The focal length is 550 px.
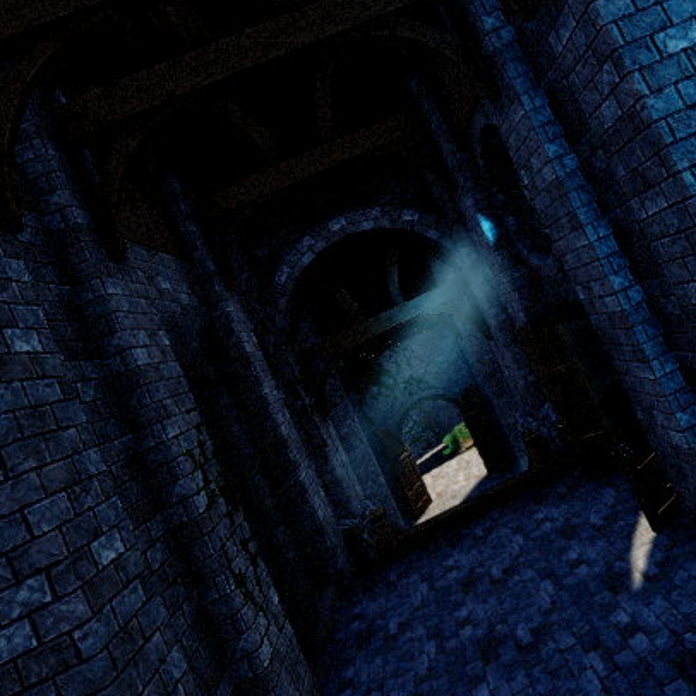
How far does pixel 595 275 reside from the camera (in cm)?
531

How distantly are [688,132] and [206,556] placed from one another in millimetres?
5301

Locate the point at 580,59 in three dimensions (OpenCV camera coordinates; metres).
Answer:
(1.75, -2.18, 3.70)

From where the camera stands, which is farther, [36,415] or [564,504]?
[564,504]

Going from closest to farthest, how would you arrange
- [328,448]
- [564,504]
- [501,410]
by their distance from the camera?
[564,504]
[328,448]
[501,410]

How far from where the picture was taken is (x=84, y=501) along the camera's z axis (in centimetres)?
403

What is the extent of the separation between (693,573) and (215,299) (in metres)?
7.52

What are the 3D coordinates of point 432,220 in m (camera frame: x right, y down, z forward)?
(1.97, -2.94, 12.07)

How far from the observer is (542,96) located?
5.12 m

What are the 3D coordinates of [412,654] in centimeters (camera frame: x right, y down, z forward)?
(81, 346, 677)

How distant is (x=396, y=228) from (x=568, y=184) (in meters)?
7.21

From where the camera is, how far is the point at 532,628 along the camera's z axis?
5976 millimetres

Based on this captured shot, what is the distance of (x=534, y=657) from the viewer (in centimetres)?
555

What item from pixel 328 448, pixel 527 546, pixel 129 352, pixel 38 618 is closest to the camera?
pixel 38 618

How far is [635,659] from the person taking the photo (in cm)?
480

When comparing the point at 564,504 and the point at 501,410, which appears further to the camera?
the point at 501,410

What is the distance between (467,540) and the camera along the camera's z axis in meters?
8.87

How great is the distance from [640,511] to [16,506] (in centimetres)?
667

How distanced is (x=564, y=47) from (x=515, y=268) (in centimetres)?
532

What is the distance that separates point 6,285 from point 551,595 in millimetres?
6058

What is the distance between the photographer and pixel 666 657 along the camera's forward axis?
4.63m

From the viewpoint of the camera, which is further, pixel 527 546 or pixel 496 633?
pixel 527 546

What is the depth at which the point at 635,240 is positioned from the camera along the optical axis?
476cm
